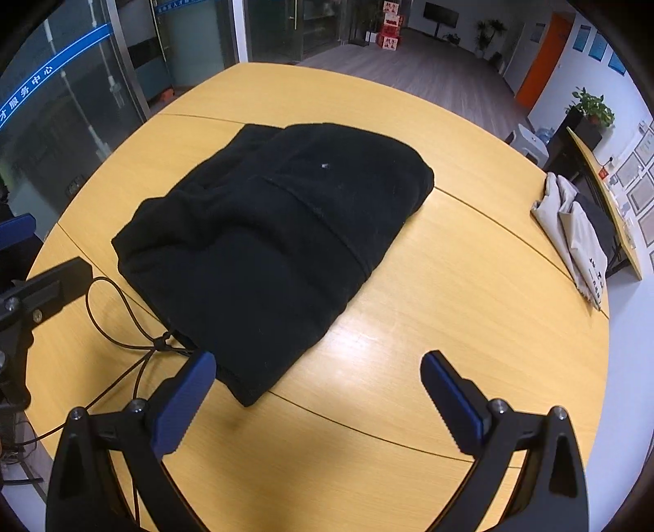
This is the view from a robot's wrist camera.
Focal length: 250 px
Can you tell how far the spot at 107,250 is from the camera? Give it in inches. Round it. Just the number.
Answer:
11
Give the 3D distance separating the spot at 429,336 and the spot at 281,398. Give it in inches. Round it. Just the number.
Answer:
7
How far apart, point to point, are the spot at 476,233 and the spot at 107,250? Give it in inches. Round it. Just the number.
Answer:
23
